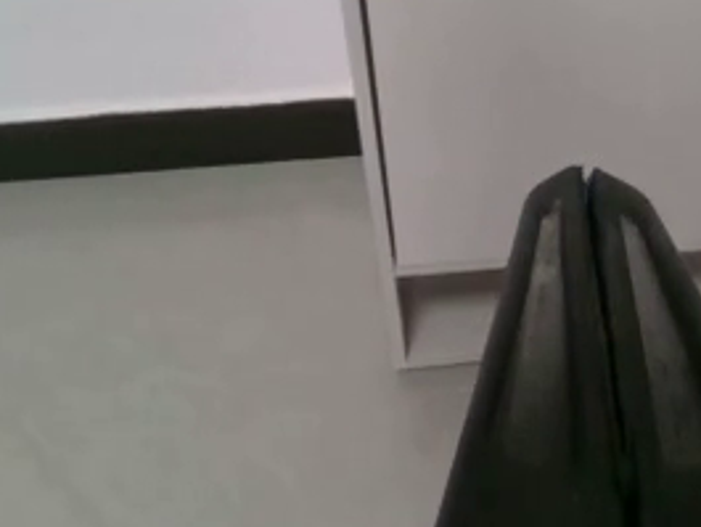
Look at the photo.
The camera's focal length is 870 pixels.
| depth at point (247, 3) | 23.3 inches. |
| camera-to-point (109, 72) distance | 25.0 inches. |
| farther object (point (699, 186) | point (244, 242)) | Point (244, 242). |
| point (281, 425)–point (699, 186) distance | 11.7 inches. |
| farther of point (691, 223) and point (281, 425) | Point (281, 425). |
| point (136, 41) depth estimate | 24.2 inches. |
